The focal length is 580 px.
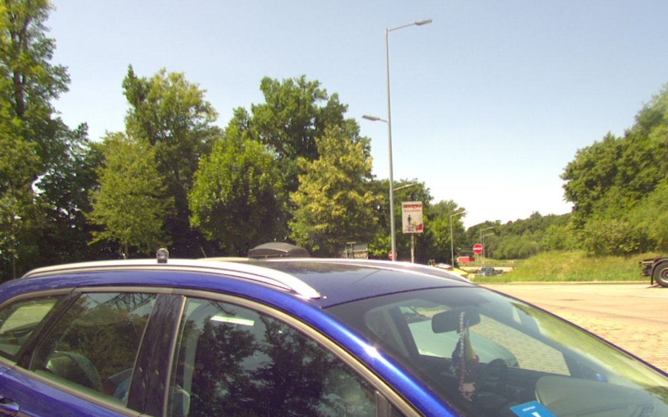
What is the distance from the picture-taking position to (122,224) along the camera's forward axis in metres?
32.2

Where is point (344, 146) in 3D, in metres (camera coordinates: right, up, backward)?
(0.41, 2.61, -25.50)

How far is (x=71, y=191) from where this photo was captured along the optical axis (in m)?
36.2

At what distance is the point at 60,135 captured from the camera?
42.3m

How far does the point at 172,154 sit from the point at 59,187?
8411 mm

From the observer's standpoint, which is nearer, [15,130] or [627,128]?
[15,130]

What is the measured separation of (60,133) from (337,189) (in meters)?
27.0

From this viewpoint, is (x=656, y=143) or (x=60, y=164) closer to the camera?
(x=60, y=164)

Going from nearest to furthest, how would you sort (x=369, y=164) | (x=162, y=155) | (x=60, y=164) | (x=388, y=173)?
(x=369, y=164), (x=388, y=173), (x=60, y=164), (x=162, y=155)

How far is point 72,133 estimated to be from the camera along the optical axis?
42.9m

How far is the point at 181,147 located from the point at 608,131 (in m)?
35.5

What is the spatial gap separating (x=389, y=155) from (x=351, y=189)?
3.64 metres

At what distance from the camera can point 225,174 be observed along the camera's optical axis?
35.5 meters

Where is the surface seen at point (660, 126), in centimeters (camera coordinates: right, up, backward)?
(2659, 640, -4962)

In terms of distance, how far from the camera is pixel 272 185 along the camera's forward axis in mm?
37146

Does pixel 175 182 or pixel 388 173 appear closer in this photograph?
pixel 388 173

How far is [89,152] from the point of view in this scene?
47514mm

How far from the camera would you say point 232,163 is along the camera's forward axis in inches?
1370

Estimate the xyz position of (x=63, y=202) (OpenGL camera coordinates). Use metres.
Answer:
(-17.55, 0.35, -36.85)

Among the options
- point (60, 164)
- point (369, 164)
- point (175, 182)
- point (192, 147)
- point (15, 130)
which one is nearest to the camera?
point (369, 164)

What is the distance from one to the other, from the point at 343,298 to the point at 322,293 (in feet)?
0.43

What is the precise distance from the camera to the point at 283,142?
70.7 meters

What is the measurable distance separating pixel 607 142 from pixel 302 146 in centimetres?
3471
